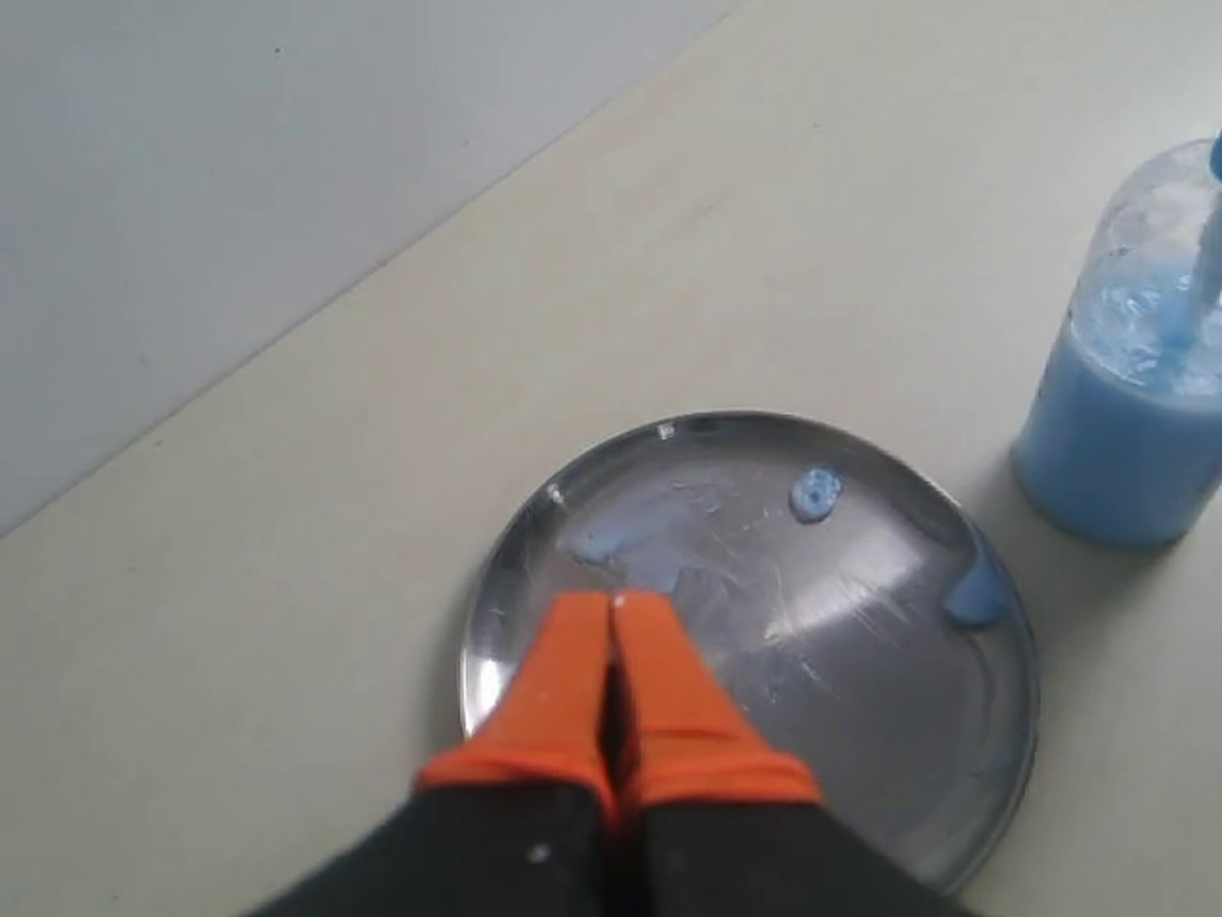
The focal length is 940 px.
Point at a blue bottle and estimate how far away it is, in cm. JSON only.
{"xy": [1117, 453], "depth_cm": 40.0}
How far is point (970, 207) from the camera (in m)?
0.601
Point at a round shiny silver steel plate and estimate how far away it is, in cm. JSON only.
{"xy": [821, 625], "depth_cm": 44.9}
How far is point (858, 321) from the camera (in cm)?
55.8
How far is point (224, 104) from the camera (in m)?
0.506
